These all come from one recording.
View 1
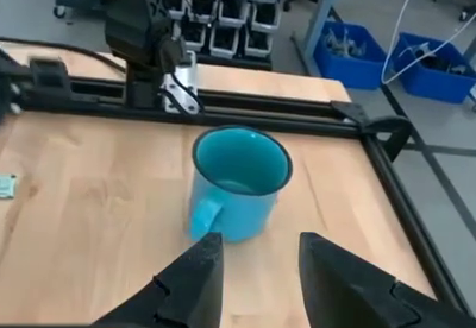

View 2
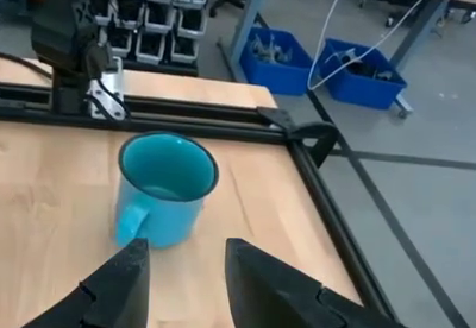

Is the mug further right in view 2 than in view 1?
no

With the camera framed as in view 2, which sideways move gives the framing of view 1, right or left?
left

